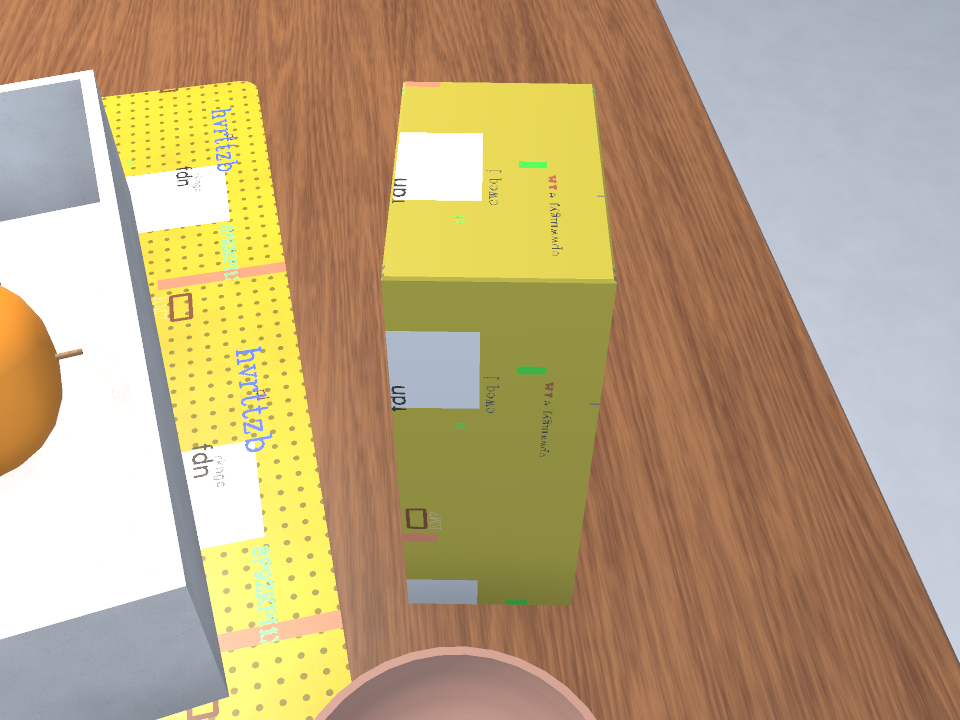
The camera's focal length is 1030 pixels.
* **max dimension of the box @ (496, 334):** 18.8 cm.
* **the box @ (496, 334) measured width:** 6.1 cm.
